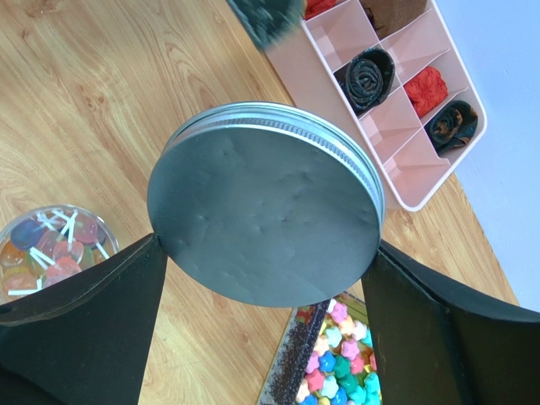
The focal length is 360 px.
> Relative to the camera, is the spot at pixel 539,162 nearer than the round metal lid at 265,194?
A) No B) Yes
A)
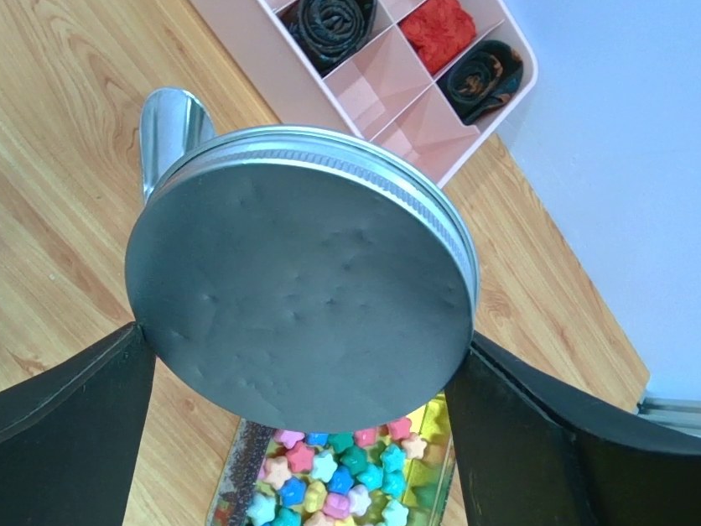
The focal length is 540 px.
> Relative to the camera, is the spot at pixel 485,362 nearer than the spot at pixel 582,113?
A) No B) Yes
B)
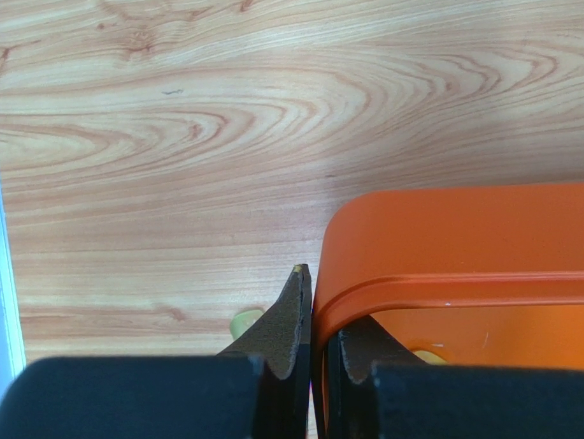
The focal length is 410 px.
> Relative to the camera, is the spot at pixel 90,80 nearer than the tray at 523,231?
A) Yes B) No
B)
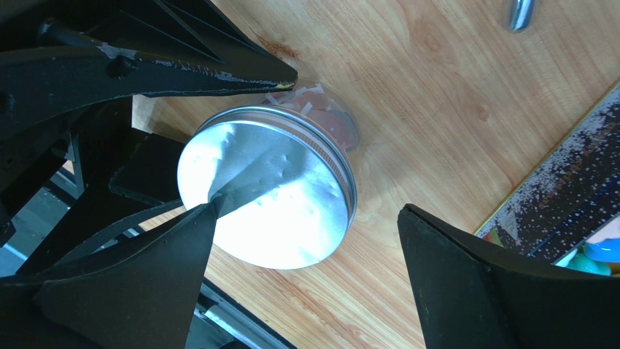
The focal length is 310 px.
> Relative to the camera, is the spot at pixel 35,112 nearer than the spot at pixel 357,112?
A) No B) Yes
B)
